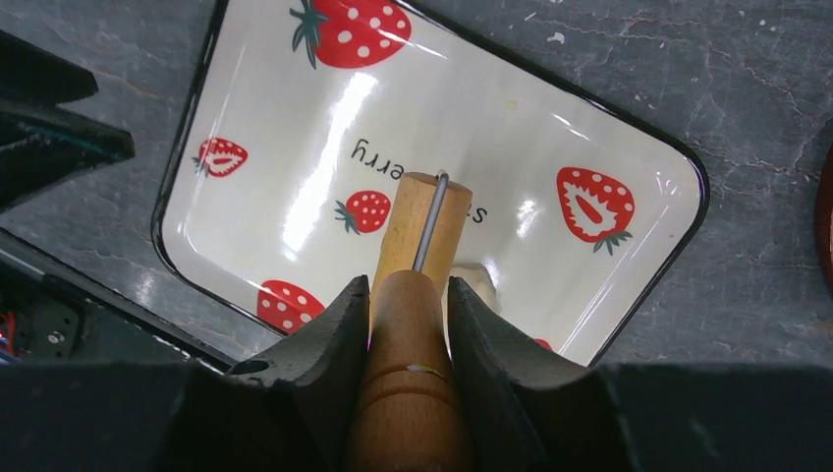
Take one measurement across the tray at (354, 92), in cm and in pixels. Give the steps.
True span ≈ 37.5 cm
Edges: (186, 118), (666, 267)
Apparent span = √((666 − 186)² + (267 − 118)²) = 503 px
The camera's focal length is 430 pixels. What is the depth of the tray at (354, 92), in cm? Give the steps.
Depth = focal length × true span / apparent span = 430 × 37.5 / 503 = 32.1 cm
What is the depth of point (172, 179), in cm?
34.4
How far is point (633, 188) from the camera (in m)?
0.287
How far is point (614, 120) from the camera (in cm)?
27.8
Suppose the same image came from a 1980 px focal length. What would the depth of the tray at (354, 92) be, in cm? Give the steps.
Depth = focal length × true span / apparent span = 1980 × 37.5 / 503 = 147.6 cm
